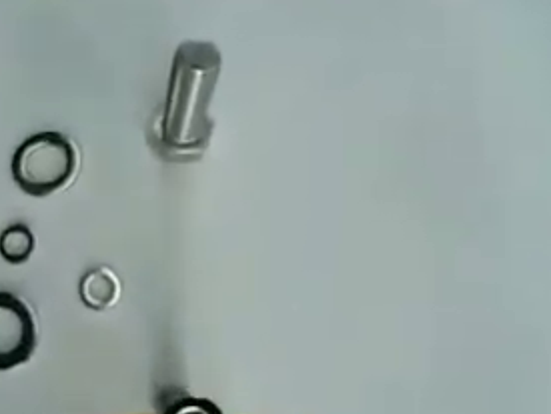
- What's the camera's distance to the large bolt at (187, 103)? Give it in cm.
- 17.4 centimetres
- What distance separates the surface at (367, 279) from the camera? Give it in cm.
- 22.3 centimetres
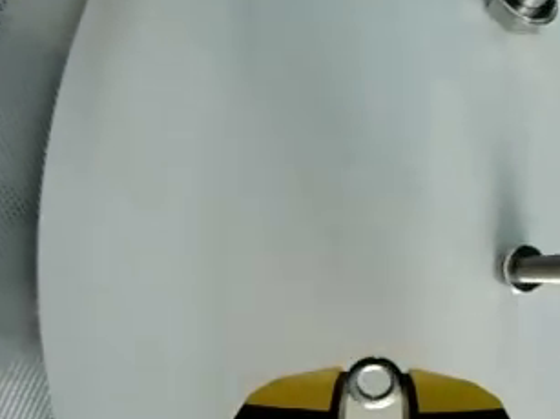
- What's the camera's distance to the small washer at (376, 383)? Give it in cm.
- 12.4 centimetres
- What distance separates the surface at (484, 102) from the camera? Give it in cm.
- 15.3 centimetres
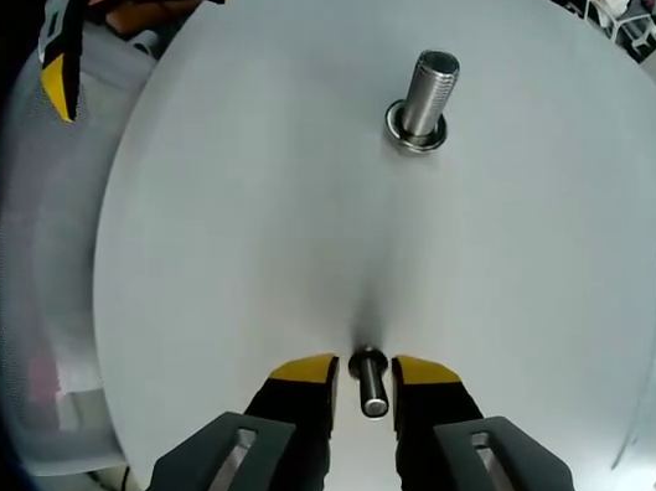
- What's the camera's distance to the large bolt at (424, 98)? Give it in cm.
- 10.0 centimetres
- What distance separates the surface at (194, 353) from the camera? Give it in cm.
- 14.4 centimetres
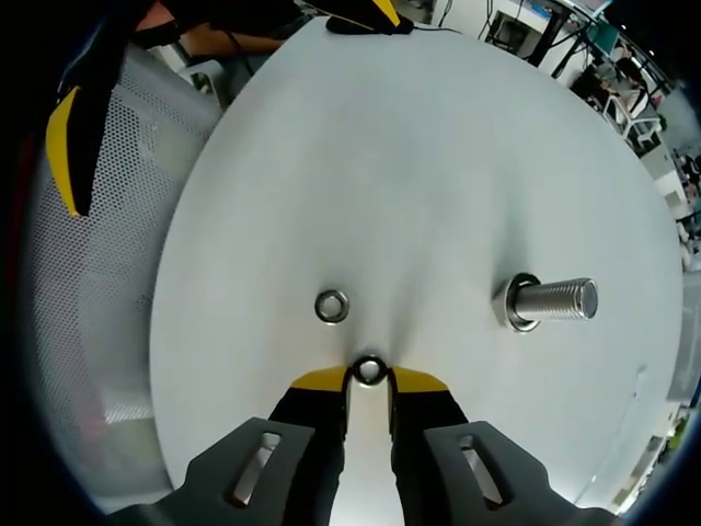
- What's the camera's distance to the surface at (295, 450)? Give it in cm.
- 4.5 centimetres
- What distance separates the washer at (369, 368) from the camera? Give it in cm.
- 12.0 centimetres
